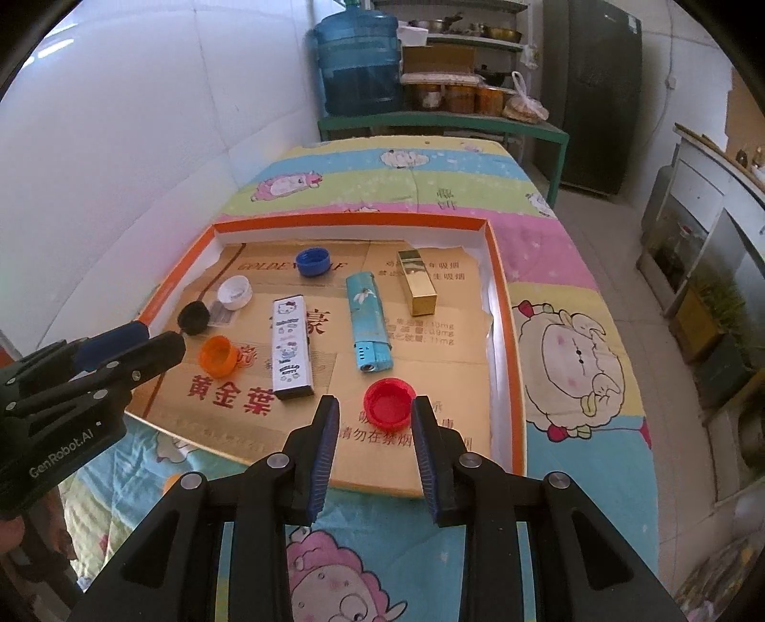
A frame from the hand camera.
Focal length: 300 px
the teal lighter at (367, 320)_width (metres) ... 0.022
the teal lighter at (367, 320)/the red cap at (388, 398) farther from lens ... teal lighter
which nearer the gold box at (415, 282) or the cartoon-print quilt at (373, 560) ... cartoon-print quilt
